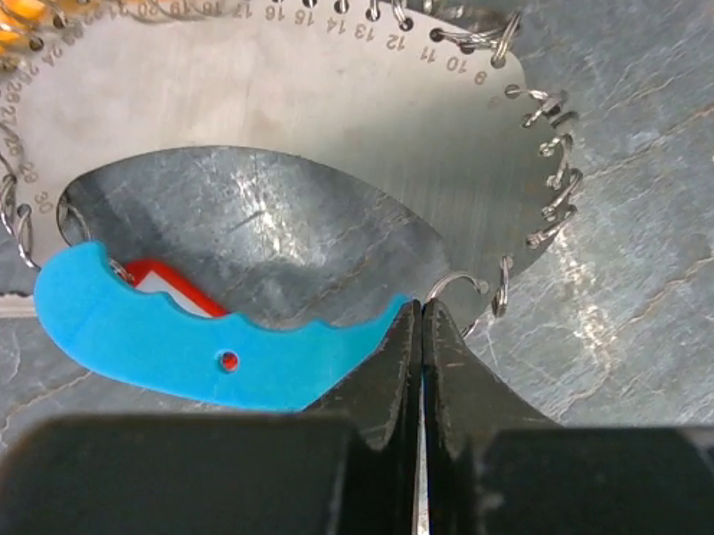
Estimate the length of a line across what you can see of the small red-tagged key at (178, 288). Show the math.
Actual size ≈ 3.2 cm
Edges: (124, 266), (219, 305)
Apparent size = √((219 − 124)² + (305 − 266)²) = 103 px
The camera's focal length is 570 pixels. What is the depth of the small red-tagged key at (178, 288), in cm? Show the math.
Distance from the camera = focal length × actual size ÷ apparent size = 570 × 3.2 ÷ 103 = 17.7 cm
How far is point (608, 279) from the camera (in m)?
0.200
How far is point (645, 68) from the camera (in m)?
0.185
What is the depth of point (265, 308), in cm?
19.3
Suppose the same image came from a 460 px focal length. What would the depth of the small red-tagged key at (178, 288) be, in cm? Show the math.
Distance from the camera = focal length × actual size ÷ apparent size = 460 × 3.2 ÷ 103 = 14.3 cm
